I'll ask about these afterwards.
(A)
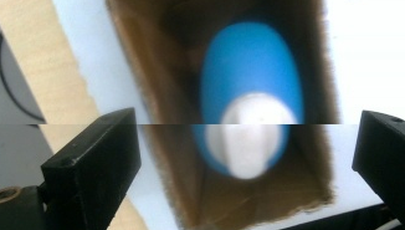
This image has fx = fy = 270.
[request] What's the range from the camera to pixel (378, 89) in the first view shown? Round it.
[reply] roughly 29 cm
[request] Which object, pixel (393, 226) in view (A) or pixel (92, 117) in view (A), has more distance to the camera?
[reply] pixel (393, 226) in view (A)
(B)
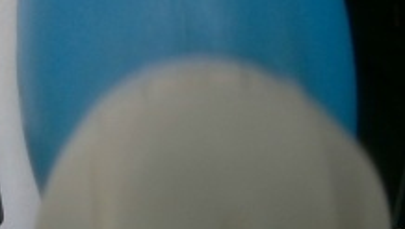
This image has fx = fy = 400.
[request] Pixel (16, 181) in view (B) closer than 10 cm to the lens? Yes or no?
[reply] no
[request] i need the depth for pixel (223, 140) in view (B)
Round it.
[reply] roughly 7 cm
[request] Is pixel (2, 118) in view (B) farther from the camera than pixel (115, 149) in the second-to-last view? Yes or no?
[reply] yes
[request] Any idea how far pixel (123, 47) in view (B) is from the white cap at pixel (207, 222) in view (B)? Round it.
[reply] roughly 4 cm
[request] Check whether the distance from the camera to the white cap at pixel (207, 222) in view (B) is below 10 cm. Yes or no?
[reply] yes
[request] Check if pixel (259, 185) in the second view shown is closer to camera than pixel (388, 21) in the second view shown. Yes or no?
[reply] yes
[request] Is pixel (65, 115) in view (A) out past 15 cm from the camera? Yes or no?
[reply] yes
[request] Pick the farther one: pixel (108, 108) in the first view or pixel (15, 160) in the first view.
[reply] pixel (15, 160) in the first view
